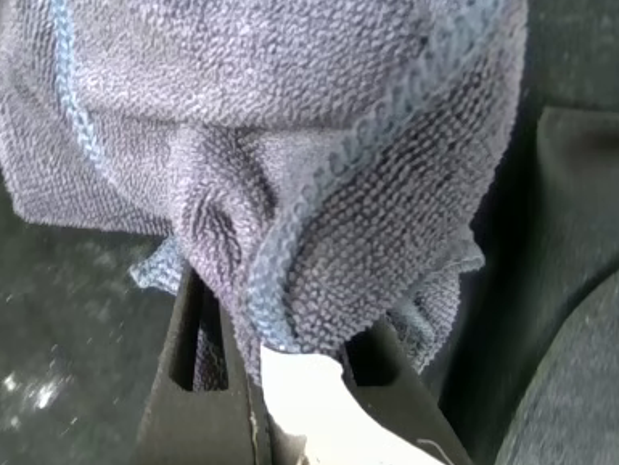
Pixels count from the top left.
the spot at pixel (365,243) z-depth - 7.3 cm.
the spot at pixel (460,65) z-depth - 6.6 cm.
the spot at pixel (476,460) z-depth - 13.2 cm.
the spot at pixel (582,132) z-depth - 13.6 cm.
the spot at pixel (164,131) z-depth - 8.3 cm.
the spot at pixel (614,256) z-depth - 12.5 cm.
